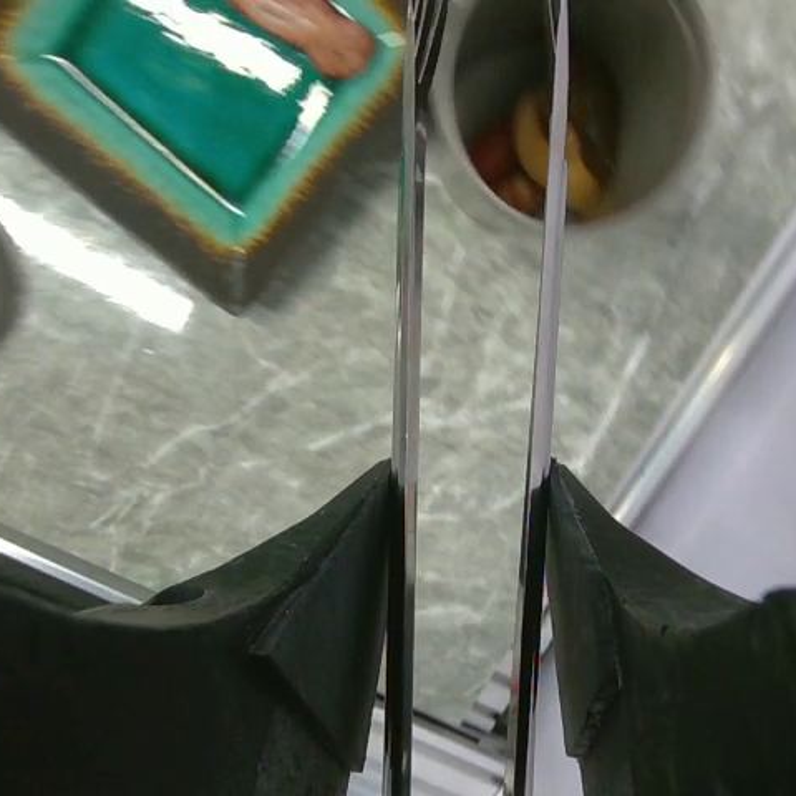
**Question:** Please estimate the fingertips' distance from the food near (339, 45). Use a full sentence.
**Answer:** The gap from the gripper tips to the food near (339, 45) is around 0.297 metres.

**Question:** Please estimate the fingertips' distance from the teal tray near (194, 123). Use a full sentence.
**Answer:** The gap from the gripper tips to the teal tray near (194, 123) is around 0.310 metres.

